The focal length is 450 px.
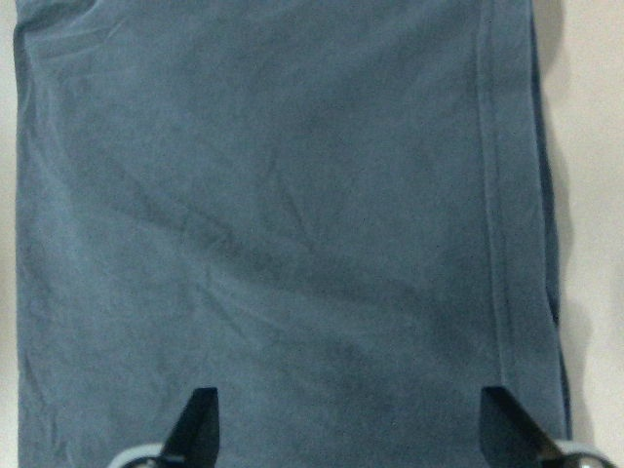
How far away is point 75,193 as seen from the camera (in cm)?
33.4

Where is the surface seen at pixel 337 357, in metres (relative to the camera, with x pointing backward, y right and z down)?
(-0.239, 0.013, 0.066)

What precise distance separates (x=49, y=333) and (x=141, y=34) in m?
0.228

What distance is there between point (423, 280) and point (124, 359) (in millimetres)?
208

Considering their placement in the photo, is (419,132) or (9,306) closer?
(419,132)

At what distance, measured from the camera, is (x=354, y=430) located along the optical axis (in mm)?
232

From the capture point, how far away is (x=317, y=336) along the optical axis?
244mm

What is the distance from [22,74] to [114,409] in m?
0.278

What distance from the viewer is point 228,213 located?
0.272 metres

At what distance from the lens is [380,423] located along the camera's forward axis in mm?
227

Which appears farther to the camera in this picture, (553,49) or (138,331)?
(138,331)

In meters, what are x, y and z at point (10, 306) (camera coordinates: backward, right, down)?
(-0.348, -0.235, 0.057)

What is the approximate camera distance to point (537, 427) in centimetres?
12.2

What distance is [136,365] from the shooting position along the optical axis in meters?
0.298

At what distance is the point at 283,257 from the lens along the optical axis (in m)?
0.256

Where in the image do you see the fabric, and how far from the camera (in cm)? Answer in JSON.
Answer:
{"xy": [292, 215], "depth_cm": 25.5}

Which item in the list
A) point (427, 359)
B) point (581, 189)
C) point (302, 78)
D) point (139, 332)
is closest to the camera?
point (581, 189)

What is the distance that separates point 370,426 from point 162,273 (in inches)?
6.37
